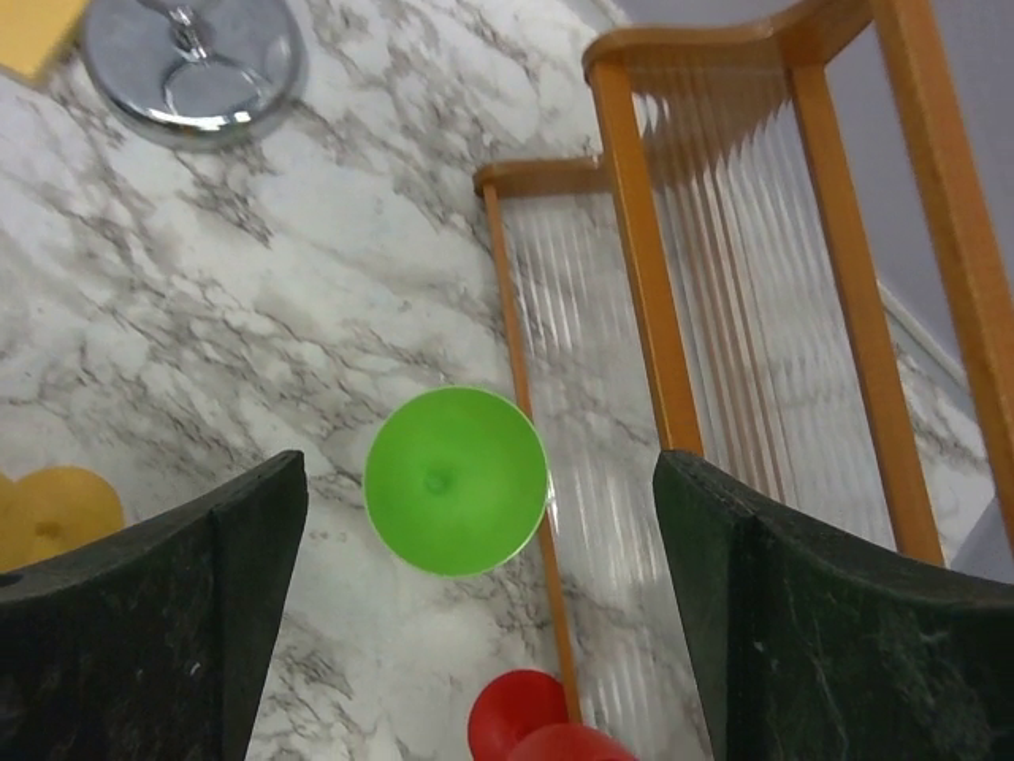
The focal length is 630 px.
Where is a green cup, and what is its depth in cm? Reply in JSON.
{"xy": [455, 479], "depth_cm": 35.9}
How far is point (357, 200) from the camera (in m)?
0.458
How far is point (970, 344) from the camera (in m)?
0.191
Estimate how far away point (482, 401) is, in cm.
29.0
